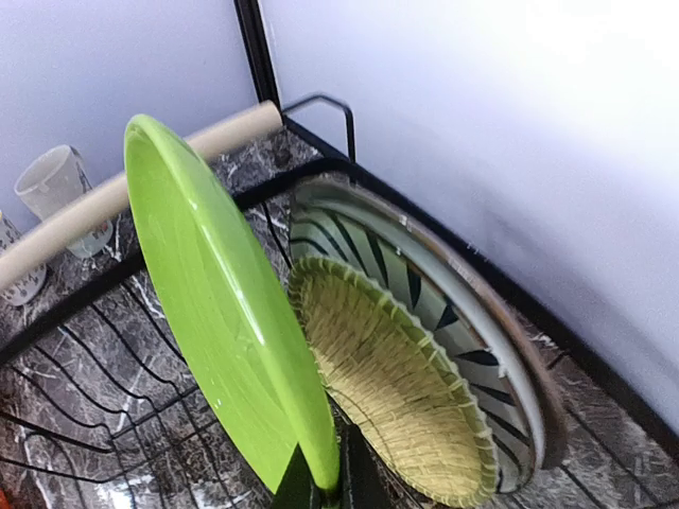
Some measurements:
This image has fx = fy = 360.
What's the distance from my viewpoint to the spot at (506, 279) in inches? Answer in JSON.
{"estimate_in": 13.3}

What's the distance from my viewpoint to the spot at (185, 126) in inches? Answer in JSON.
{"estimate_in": 22.4}

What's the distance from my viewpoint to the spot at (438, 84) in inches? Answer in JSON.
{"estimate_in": 12.0}

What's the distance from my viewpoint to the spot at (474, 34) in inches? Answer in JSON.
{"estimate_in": 9.4}

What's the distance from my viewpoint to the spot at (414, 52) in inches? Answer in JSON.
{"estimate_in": 12.0}

